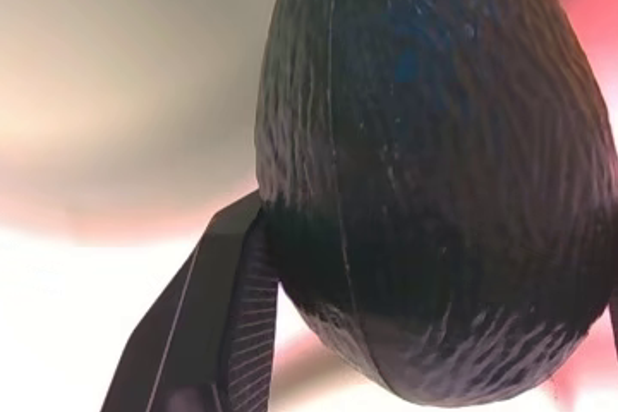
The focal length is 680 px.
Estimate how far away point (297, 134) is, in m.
0.105
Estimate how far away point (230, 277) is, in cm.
10.4
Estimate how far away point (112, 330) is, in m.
0.199
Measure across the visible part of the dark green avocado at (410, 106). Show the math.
Actual span ≈ 5.7 cm
Endpoints: (256, 135), (590, 73)
Span in pixels = √((590 - 256)² + (135 - 73)²) = 340 px
